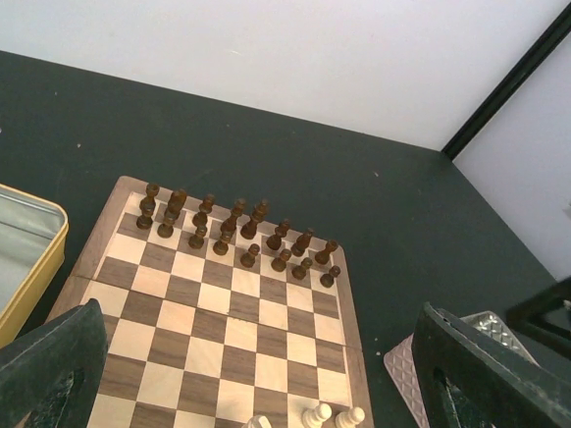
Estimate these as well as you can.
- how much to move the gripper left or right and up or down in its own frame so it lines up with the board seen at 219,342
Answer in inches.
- Left by 1.5 inches, down by 7.5 inches
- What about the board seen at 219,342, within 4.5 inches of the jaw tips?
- No
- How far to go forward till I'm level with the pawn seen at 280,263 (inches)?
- 10.8 inches
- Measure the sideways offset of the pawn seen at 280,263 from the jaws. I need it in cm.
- Right by 1.9 centimetres
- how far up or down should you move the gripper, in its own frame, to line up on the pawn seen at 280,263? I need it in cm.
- Down by 17.7 centimetres
